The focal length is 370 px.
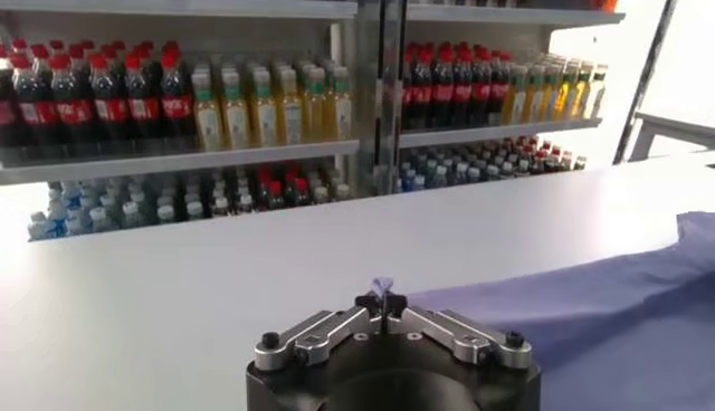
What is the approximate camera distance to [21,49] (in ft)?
2.839

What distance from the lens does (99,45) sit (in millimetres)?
1047

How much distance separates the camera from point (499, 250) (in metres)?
0.454

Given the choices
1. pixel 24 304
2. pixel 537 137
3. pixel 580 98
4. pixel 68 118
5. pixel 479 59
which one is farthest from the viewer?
pixel 537 137

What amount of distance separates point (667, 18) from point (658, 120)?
321 millimetres

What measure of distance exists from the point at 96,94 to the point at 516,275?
0.938m

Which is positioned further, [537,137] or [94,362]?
[537,137]

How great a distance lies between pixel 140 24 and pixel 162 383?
113.4cm

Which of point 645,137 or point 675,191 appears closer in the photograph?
point 675,191

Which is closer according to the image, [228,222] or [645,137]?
[228,222]

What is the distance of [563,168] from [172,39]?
1400 millimetres

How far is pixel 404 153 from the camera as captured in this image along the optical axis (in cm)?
136.6

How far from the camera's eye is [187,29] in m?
1.102

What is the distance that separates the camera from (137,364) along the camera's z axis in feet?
0.968

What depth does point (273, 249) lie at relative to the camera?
0.442 metres

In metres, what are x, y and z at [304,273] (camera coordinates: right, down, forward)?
(-0.058, 0.067, 0.405)

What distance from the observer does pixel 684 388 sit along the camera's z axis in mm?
286

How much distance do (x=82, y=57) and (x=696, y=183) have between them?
134.2 cm

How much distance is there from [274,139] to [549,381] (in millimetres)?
872

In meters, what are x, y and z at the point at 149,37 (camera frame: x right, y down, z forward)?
(-0.613, -0.511, 1.074)

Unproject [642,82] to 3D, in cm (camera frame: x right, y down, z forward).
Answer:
(97.4, -44.1, 124.6)

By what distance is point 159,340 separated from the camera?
317 millimetres

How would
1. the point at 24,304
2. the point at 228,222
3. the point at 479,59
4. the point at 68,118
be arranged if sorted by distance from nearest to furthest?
the point at 24,304, the point at 228,222, the point at 68,118, the point at 479,59
